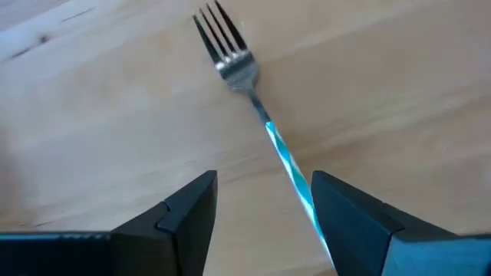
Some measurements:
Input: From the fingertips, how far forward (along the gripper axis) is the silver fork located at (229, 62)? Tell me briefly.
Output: Roughly 72 mm.
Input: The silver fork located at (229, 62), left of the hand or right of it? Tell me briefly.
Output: Left, as far as I can tell.
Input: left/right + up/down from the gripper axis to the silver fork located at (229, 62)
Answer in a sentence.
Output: Go 22 mm left and 48 mm up.
